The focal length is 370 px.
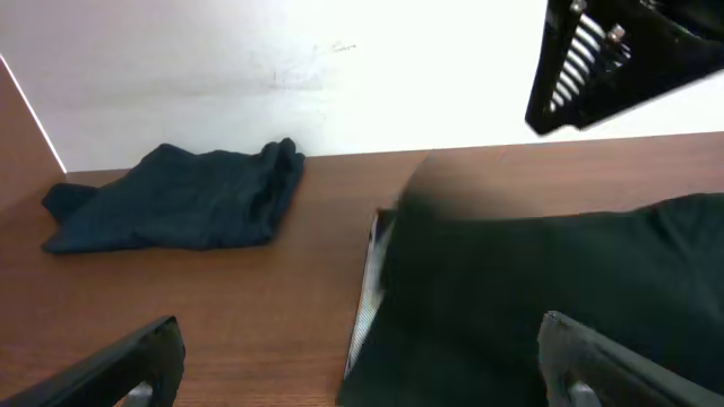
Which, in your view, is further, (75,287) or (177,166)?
(177,166)

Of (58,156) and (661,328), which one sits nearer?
(661,328)

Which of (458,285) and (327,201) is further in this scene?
(327,201)

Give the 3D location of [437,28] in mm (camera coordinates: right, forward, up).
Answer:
(107, 530, 255)

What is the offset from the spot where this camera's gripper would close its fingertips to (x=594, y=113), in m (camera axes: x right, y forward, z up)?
(0.110, 0.076, 0.076)

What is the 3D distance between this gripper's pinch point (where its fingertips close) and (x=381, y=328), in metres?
0.23

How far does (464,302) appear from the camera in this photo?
0.33 metres

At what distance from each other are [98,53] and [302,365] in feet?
1.89

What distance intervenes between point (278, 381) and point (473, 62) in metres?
0.50

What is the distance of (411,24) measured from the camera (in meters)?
0.53

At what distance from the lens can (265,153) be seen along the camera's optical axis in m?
0.55

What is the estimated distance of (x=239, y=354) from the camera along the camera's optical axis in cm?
30.1

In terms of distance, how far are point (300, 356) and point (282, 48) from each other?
1.455 feet

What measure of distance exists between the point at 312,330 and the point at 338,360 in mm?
39

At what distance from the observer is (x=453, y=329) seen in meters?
0.30

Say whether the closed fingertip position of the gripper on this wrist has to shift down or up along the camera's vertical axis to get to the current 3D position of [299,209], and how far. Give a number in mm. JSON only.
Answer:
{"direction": "up", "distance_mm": 27}

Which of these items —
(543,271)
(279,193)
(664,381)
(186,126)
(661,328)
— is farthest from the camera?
(186,126)

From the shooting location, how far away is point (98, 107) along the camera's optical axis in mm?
603

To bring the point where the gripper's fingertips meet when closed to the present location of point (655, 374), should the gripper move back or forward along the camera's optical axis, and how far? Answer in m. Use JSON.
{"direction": "back", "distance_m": 0.033}

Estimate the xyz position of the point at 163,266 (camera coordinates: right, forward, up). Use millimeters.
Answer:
(-225, 411, -70)

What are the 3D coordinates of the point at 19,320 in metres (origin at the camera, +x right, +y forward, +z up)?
(-0.335, 0.355, -0.113)

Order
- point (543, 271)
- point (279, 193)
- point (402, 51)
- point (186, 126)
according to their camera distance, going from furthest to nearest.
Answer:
point (186, 126) → point (402, 51) → point (279, 193) → point (543, 271)

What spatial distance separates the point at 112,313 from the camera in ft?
1.16

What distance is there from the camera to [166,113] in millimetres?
605

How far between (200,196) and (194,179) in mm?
66

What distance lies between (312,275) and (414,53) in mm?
366

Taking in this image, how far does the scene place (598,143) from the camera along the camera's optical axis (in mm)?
594
